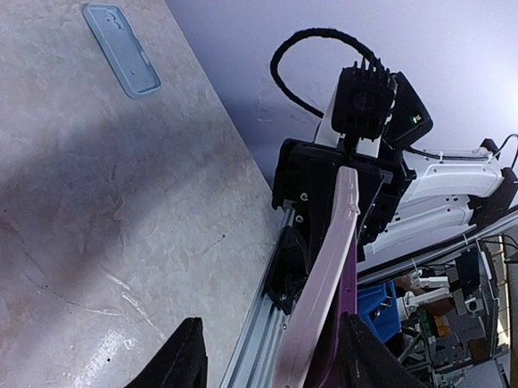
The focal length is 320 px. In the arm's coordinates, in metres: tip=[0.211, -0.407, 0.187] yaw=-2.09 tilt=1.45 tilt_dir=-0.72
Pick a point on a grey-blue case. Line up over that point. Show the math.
Grey-blue case: pixel (136, 75)
Spot straight below the gripper: (48, 358)
Error right in the image ≈ -0.057 m (measured parallel to the ground, though from here the point appears right of the landing spot)
Error up in the image ≈ 0.339 m
Image right, in the arm's axes = (cos(yaw), sin(yaw)) = (cos(-2.09), sin(-2.09)) = (-0.496, -0.868)
Image up, in the arm's axes = (-sin(yaw), cos(yaw)) = (0.868, -0.496)
Move = error right · image right + error up · image up = -0.057 · (-0.496, -0.868) + 0.339 · (0.868, -0.496) = (0.323, -0.119) m
Goal = tip + move = (0.211, -0.407) + (0.323, -0.119) = (0.534, -0.526) m
Length of the move = √(0.323² + (-0.119)²) = 0.344 m
Lined up before moving (within 0.02 m)? 0.344 ≥ 0.02, so no
